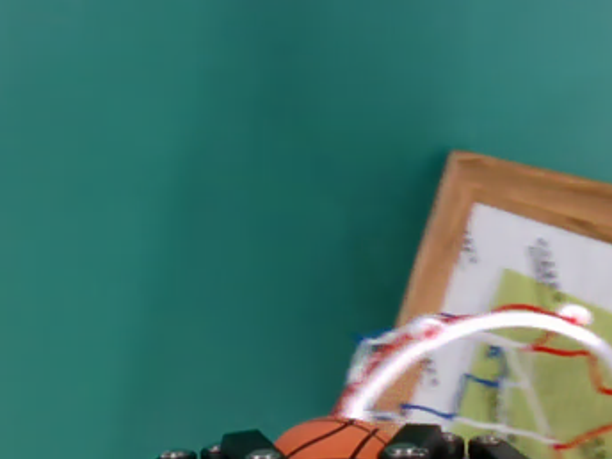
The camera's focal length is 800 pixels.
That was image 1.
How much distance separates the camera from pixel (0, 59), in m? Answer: 0.508
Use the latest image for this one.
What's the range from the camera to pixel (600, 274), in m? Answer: 0.393
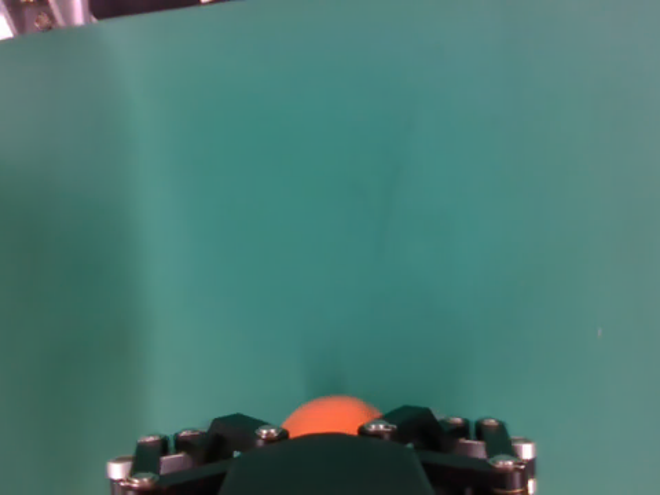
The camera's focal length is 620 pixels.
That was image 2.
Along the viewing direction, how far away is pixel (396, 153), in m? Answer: 0.314
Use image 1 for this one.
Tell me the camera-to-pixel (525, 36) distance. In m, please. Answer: 0.522
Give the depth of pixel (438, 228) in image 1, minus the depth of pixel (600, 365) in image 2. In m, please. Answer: 0.216
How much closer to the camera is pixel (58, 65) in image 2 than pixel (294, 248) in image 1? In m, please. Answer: 0.204
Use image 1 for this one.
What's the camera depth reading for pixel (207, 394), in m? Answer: 0.542
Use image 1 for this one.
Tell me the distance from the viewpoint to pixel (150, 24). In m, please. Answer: 0.509
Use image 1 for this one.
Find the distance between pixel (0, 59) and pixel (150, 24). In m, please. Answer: 0.094
